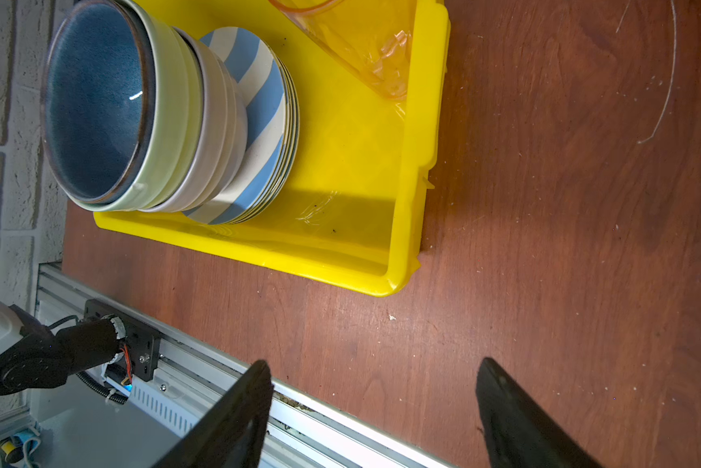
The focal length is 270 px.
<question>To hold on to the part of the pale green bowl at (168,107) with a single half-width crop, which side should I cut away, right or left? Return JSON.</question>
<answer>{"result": "right"}</answer>
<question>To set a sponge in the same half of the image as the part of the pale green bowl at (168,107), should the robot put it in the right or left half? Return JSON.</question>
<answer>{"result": "left"}</answer>
